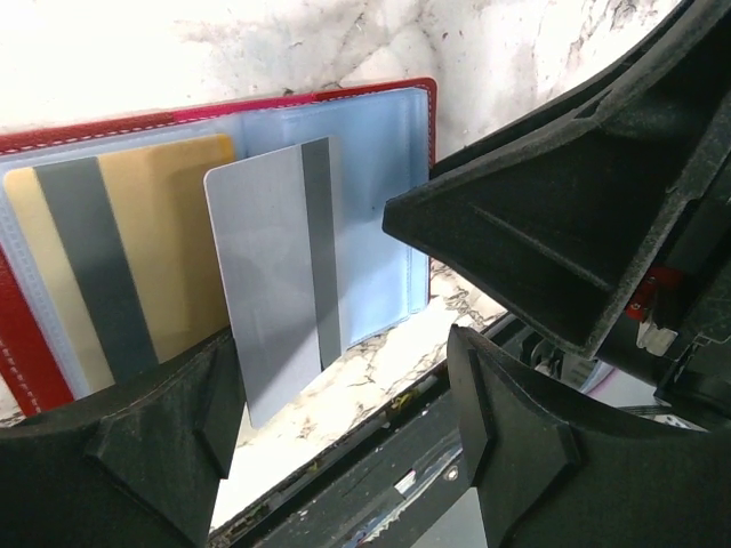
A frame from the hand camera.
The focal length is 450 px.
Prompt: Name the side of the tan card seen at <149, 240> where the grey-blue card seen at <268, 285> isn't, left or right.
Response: Left.

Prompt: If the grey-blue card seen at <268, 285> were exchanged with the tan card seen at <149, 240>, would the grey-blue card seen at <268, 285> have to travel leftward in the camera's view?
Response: Yes.

